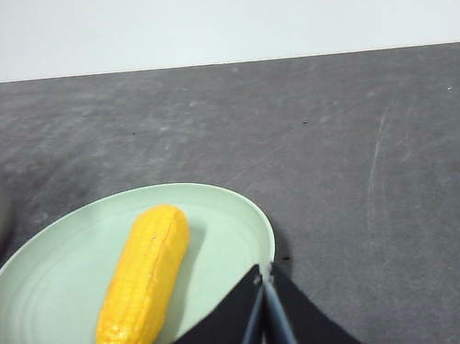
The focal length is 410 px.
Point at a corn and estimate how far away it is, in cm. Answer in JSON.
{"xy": [132, 317], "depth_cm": 23.7}
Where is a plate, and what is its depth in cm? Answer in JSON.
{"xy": [42, 301], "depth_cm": 30.1}
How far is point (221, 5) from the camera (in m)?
0.724
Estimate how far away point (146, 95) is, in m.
0.677
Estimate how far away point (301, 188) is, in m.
0.394
